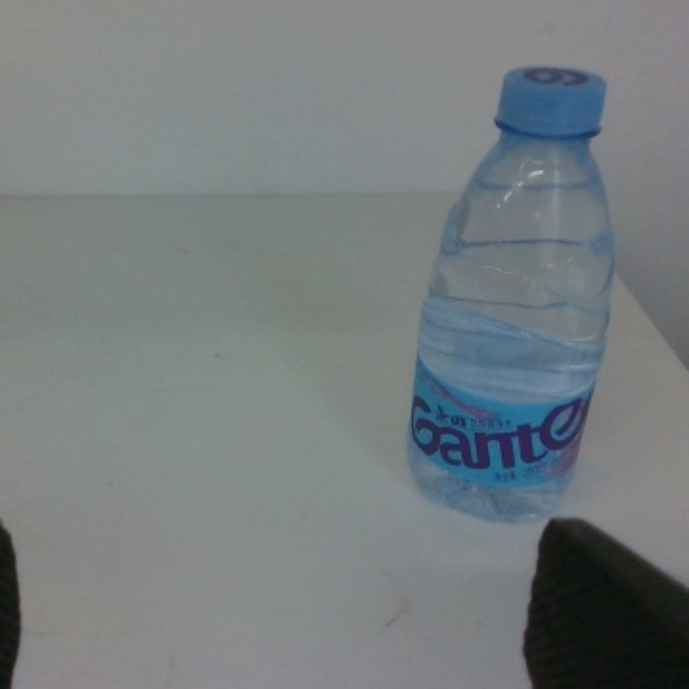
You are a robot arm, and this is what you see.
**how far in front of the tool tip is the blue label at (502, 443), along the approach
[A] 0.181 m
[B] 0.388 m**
A

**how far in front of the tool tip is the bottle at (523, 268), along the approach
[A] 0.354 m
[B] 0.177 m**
B

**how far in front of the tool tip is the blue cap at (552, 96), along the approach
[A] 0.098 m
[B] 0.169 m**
B

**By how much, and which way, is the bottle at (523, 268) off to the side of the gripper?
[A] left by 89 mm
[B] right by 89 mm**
B

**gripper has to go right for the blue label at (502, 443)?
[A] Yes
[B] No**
A

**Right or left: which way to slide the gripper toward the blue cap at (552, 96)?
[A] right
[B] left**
A

